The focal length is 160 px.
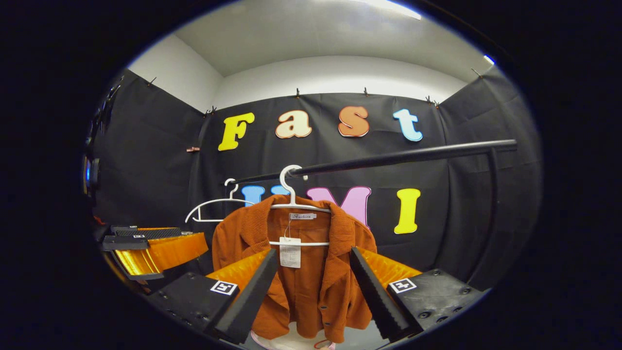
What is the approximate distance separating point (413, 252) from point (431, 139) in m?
0.823

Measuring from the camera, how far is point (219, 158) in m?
0.913

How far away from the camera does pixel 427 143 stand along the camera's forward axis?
2.560 feet

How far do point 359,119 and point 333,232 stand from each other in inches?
32.65

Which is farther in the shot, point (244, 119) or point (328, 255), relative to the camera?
point (244, 119)

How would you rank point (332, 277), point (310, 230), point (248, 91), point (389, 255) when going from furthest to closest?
1. point (248, 91)
2. point (389, 255)
3. point (310, 230)
4. point (332, 277)

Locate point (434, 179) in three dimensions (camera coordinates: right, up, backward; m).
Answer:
(0.750, -0.002, -0.730)

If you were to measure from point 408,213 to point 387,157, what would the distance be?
0.719 meters

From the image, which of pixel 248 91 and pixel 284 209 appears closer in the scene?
pixel 284 209

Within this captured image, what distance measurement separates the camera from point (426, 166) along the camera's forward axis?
75.5 cm

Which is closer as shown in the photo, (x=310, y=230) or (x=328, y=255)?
(x=328, y=255)

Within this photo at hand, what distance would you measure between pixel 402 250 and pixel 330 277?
2.201 ft

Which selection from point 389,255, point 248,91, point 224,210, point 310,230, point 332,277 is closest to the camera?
point 332,277

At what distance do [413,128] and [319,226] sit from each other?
95.5cm

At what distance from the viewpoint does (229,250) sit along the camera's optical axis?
27.2 cm

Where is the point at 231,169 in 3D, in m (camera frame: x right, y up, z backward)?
(-0.519, 0.072, -0.890)

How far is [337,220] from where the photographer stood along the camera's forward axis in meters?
0.297

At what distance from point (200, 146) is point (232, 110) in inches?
15.72

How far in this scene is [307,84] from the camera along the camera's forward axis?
1316 mm

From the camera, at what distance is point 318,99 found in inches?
36.50

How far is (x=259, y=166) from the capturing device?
0.874 metres

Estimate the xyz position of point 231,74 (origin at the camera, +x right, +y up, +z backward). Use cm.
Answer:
(-120.6, 177.4, -152.4)

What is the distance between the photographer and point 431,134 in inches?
30.98
